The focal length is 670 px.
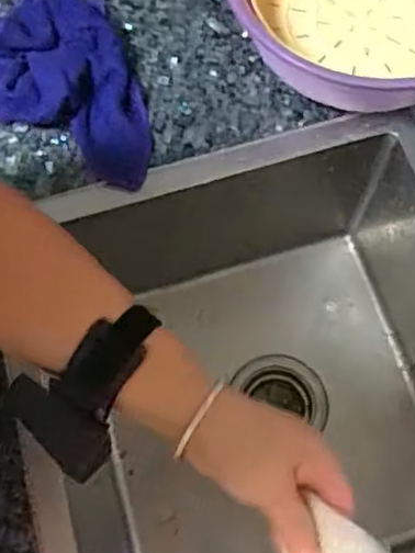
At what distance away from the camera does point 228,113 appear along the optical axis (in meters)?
0.63

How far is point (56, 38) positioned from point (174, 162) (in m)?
0.16

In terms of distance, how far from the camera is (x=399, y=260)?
28.95 inches

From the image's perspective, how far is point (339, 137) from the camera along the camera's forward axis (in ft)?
2.03

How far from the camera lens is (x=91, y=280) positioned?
0.42m

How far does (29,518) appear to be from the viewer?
1.701ft

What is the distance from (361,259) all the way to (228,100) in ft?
0.83

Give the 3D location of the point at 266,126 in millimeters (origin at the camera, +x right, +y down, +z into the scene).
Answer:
(55, -141, 620)

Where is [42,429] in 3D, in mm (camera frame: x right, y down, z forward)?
(-100, 92, 420)

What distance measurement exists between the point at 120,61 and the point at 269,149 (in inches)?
6.52

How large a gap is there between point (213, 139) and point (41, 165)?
0.525 feet

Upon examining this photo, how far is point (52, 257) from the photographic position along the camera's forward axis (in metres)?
0.42

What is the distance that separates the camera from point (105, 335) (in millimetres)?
413

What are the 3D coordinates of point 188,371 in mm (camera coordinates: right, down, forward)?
(-11, 55, 404)

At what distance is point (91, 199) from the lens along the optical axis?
0.59 metres

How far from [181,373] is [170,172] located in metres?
0.26

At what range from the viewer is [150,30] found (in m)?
0.66
